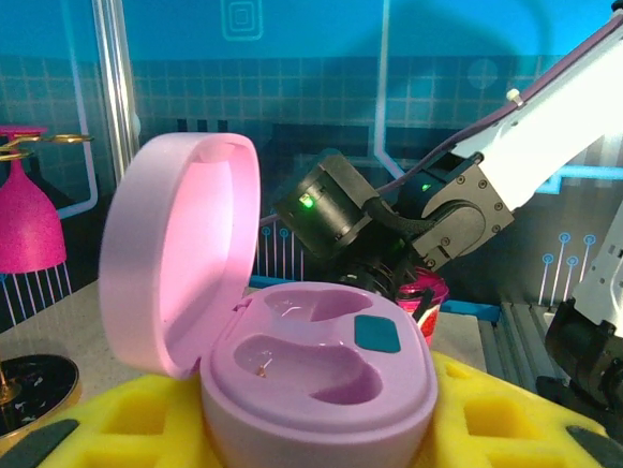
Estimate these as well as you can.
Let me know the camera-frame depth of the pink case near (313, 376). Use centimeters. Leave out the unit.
7.3
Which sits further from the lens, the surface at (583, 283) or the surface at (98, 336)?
surface at (98, 336)
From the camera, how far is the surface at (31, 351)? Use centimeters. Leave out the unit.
58.9
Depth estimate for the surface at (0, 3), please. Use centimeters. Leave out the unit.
59.1
